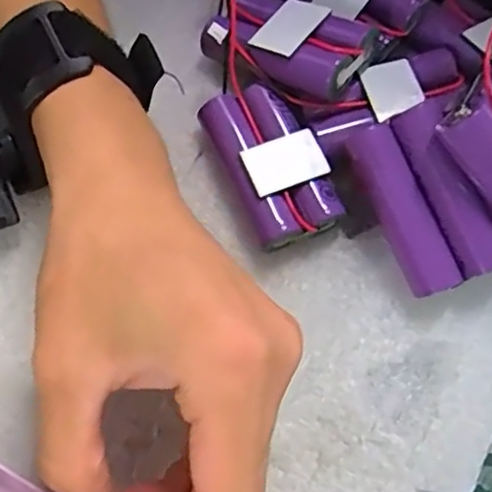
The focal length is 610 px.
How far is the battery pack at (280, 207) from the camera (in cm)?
24.9
